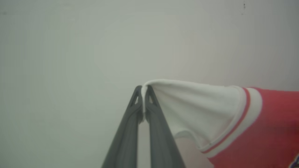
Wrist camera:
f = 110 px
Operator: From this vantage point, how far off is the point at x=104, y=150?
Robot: 304 mm
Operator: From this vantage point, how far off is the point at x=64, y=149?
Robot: 309 mm
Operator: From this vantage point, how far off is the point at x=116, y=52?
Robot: 262 mm
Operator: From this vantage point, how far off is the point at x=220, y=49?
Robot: 256 mm
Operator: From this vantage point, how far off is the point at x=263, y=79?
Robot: 262 mm
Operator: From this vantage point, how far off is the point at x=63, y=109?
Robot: 289 mm
